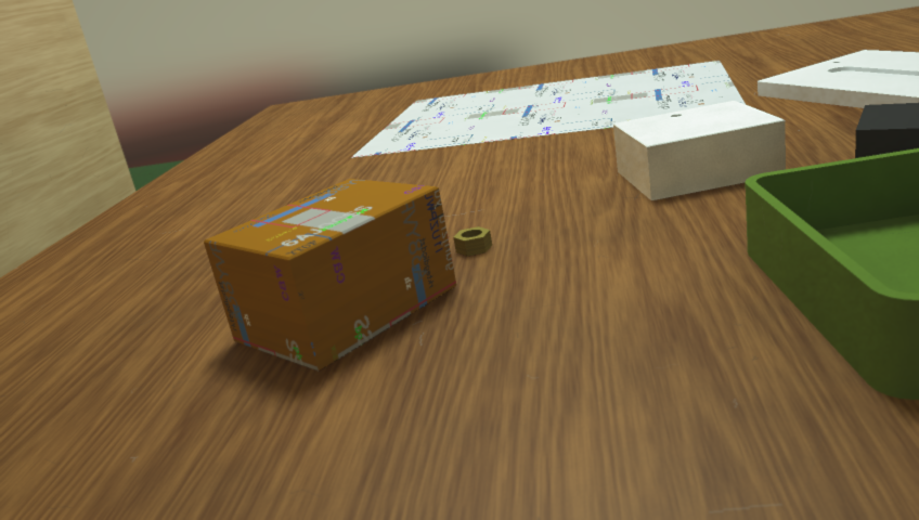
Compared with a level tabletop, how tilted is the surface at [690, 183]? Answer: 90 deg
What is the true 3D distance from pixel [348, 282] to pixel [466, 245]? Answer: 92mm
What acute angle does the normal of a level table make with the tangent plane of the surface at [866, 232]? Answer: 90 deg
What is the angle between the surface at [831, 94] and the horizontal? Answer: 89 deg
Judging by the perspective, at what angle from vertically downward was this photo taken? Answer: 68 deg
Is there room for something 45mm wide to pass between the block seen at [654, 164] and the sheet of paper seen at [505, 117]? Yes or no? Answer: yes
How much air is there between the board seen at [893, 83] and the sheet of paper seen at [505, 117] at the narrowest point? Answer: 12mm
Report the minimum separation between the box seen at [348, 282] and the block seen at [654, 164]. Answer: 127mm
